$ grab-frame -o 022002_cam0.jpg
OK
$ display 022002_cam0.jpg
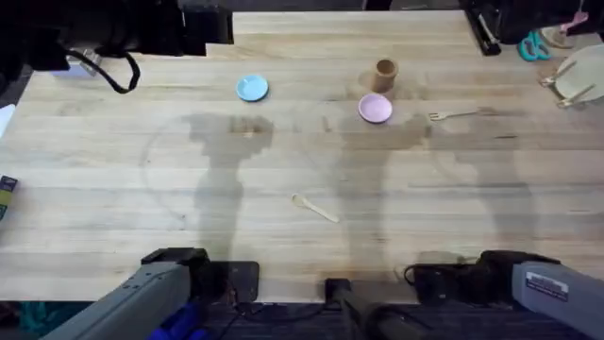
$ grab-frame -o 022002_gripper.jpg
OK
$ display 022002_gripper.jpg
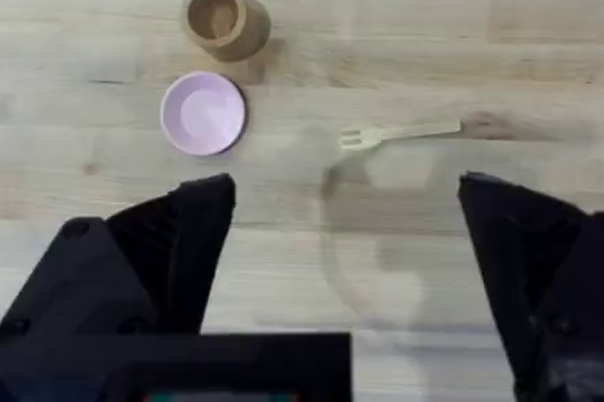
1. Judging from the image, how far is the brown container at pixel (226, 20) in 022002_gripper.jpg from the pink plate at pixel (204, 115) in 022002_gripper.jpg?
~0.091 m
